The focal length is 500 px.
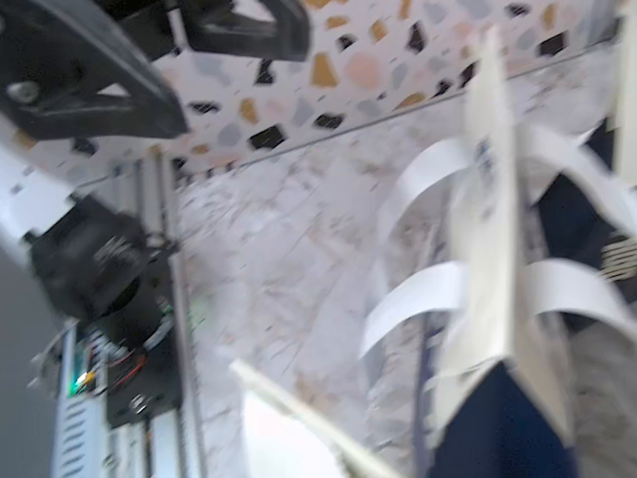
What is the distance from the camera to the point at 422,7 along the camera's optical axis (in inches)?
29.40

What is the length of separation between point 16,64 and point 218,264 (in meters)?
0.434

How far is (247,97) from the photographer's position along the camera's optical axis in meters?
0.770

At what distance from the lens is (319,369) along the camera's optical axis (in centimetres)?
47.4

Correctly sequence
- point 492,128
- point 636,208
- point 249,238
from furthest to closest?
point 249,238, point 636,208, point 492,128

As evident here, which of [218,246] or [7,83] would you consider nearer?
[7,83]

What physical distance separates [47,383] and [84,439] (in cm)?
8.7

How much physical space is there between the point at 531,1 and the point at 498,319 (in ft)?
2.515

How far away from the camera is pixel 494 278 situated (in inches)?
7.07

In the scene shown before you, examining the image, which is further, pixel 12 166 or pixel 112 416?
pixel 112 416

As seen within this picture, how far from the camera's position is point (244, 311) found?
1.788ft

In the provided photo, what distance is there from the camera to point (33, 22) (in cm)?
15.2

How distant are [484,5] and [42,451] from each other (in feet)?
2.537

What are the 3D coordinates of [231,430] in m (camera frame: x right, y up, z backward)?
(-0.076, -0.163, -0.453)

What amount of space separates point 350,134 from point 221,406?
40.8 centimetres

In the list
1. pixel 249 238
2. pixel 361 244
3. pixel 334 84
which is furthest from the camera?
pixel 334 84

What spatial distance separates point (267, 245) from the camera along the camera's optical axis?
607mm

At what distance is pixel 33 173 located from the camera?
446mm

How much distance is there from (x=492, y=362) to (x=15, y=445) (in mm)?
497

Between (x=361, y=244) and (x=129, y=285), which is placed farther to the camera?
(x=361, y=244)

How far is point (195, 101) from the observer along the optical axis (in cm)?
75.9

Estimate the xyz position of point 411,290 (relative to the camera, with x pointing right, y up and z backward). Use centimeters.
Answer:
(4.5, -2.3, -22.8)

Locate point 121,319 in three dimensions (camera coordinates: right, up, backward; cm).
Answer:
(-17.9, -7.2, -49.0)
